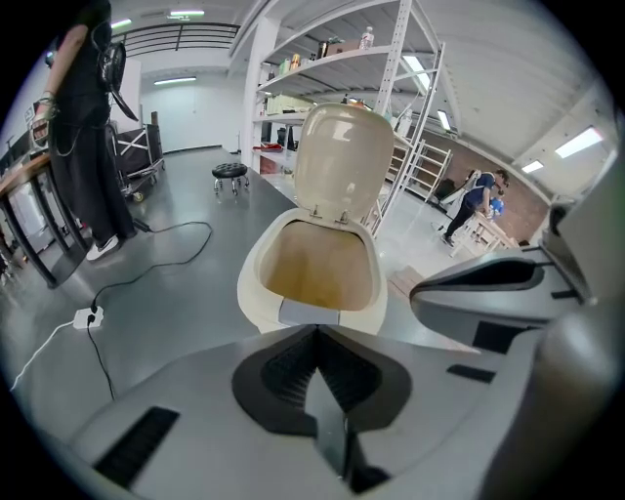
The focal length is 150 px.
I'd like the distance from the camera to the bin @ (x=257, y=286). 0.5 feet
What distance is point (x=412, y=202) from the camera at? 12.1 feet
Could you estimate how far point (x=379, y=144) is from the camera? 0.8 feet
